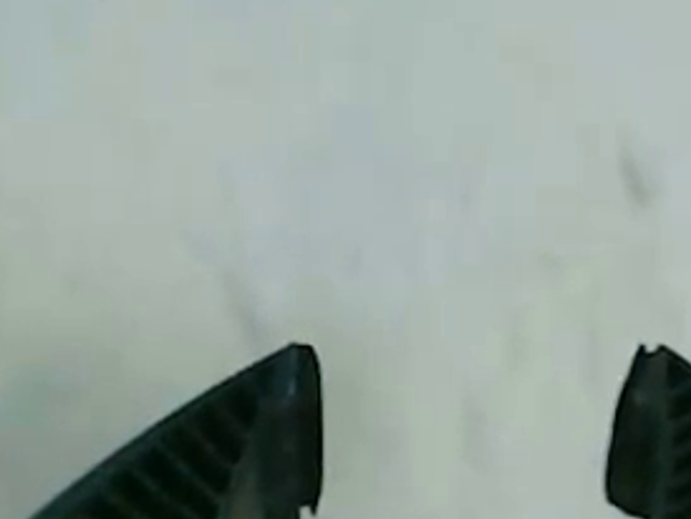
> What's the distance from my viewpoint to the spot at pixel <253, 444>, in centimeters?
Roughly 11.9 cm
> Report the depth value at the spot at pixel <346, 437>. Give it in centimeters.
Roughly 19.8 cm
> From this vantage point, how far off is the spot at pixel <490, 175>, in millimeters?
Roughly 213 mm
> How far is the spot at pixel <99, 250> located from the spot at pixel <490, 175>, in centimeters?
Roughly 7.4 cm
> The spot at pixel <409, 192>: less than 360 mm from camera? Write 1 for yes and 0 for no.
1
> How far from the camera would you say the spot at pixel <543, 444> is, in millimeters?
Roughly 195 mm
